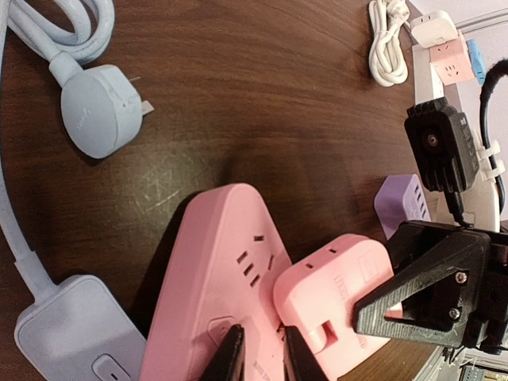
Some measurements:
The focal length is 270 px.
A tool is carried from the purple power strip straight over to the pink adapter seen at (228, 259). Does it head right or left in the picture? left
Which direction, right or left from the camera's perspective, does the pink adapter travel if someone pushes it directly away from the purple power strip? left
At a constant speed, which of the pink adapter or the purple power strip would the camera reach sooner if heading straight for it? the pink adapter
